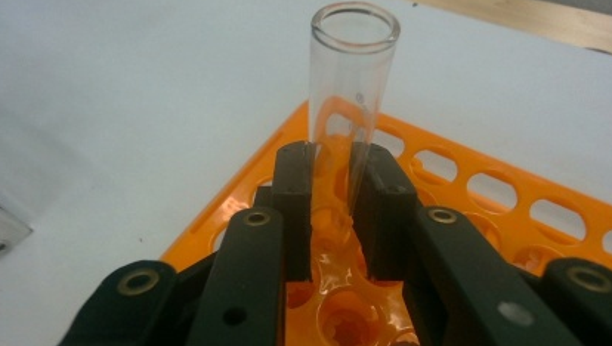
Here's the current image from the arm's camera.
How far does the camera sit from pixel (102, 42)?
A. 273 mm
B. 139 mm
A.
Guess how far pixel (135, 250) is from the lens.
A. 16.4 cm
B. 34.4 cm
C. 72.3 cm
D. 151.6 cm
A.
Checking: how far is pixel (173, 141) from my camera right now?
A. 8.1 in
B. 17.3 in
A.
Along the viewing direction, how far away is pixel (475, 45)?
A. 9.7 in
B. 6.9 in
A.
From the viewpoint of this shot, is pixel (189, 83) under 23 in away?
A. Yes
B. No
A.
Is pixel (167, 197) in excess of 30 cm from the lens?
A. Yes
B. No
B.
